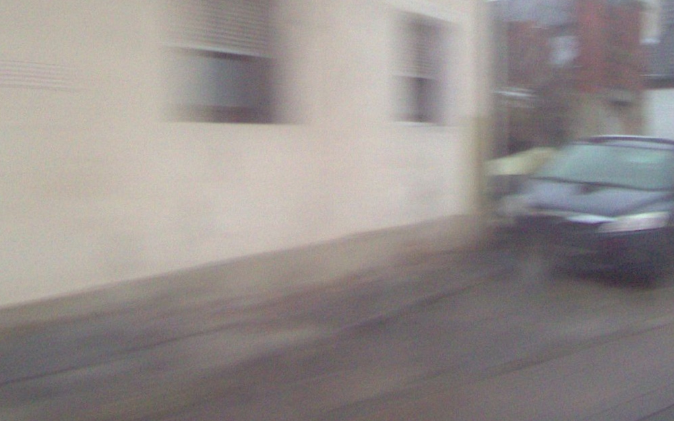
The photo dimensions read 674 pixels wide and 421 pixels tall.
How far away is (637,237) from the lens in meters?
6.65

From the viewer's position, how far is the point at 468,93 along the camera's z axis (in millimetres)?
8272

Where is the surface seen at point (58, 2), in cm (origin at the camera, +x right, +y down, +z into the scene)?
(-171, -123, 403)

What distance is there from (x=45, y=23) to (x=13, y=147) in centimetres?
75

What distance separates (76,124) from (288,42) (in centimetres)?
216

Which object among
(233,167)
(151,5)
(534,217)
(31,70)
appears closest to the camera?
(31,70)

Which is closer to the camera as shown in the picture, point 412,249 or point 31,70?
point 31,70

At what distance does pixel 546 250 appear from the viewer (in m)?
7.14

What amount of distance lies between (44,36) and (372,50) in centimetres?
344

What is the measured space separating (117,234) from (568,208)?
461 centimetres

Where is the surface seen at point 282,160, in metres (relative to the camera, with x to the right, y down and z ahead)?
(-0.47, -0.42, 5.73)

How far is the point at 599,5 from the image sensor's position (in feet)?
39.7

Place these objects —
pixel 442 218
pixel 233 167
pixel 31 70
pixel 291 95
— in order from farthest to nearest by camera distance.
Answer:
pixel 442 218
pixel 291 95
pixel 233 167
pixel 31 70

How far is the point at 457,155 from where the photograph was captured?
8.13 m

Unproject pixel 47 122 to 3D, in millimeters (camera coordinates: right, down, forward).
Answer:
(-1767, -516, 4069)

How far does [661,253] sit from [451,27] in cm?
339

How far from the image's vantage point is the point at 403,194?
7.18 meters

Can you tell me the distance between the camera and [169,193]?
4.75 meters

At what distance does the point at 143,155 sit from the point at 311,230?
1.87 meters

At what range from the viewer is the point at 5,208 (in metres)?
3.85

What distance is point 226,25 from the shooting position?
548cm

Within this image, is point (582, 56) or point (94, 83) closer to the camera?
point (94, 83)

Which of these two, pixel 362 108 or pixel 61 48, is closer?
pixel 61 48
